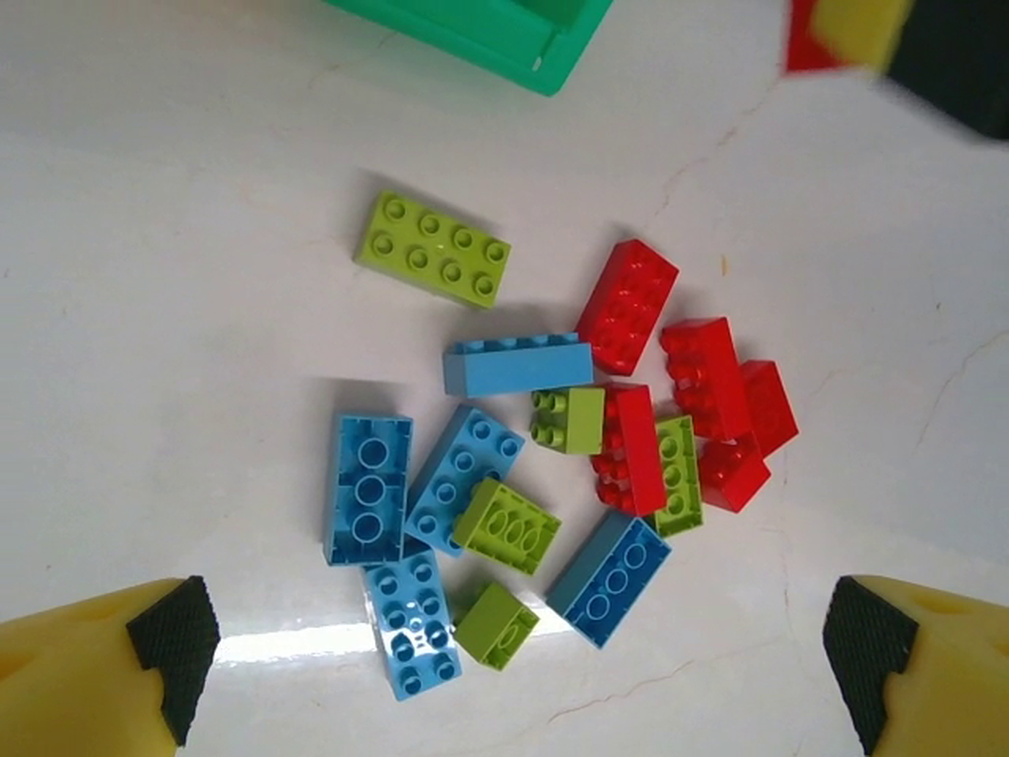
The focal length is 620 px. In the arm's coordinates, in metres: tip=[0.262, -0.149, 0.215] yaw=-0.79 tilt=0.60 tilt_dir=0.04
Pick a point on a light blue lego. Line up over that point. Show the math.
Light blue lego: at (547, 361)
Going straight down, the gripper lands at: (332, 455)
Offset right in the image ≈ 0.094 m
Offset up in the image ≈ 0.038 m
Image right, in the arm's axes = (cos(yaw), sin(yaw)) = (cos(-0.79), sin(-0.79)) = (0.704, -0.710)
Image up, in the arm's axes = (-sin(yaw), cos(yaw)) = (0.710, 0.704)
Move = offset right × image right + offset up × image up = 0.094 × (0.704, -0.710) + 0.038 × (0.710, 0.704) = (0.093, -0.040) m
Target = tip + move = (0.262, -0.149) + (0.093, -0.040) = (0.355, -0.189) m
Length of the move = √(0.093² + (-0.040)²) = 0.101 m
Lined up to begin with (within 0.02 m)? 0.101 ≥ 0.02, so no
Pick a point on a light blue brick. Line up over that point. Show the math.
Light blue brick: at (404, 590)
Going straight down, the gripper lands at: (332, 455)
Offset right in the image ≈ 0.029 m
Offset up in the image ≈ -0.063 m
Image right, in the arm's axes = (cos(yaw), sin(yaw)) = (cos(-0.79), sin(-0.79)) = (0.704, -0.710)
Image up, in the arm's axes = (-sin(yaw), cos(yaw)) = (0.710, 0.704)
Move = offset right × image right + offset up × image up = 0.029 × (0.704, -0.710) + (-0.063) × (0.710, 0.704) = (-0.024, -0.065) m
Target = tip + move = (0.262, -0.149) + (-0.024, -0.065) = (0.238, -0.214) m
Length of the move = √((-0.024)² + (-0.065)²) = 0.069 m
Lined up to begin with (within 0.02 m)? 0.069 ≥ 0.02, so no
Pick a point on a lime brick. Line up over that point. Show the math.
Lime brick: at (415, 243)
Going straight down, the gripper lands at: (332, 455)
Offset right in the image ≈ 0.036 m
Offset up in the image ≈ 0.090 m
Image right, in the arm's axes = (cos(yaw), sin(yaw)) = (cos(-0.79), sin(-0.79)) = (0.704, -0.710)
Image up, in the arm's axes = (-sin(yaw), cos(yaw)) = (0.710, 0.704)
Move = offset right × image right + offset up × image up = 0.036 × (0.704, -0.710) + 0.090 × (0.710, 0.704) = (0.089, 0.038) m
Target = tip + move = (0.262, -0.149) + (0.089, 0.038) = (0.351, -0.111) m
Length of the move = √(0.089² + 0.038²) = 0.097 m
Lined up to begin with (within 0.02 m)? 0.097 ≥ 0.02, so no
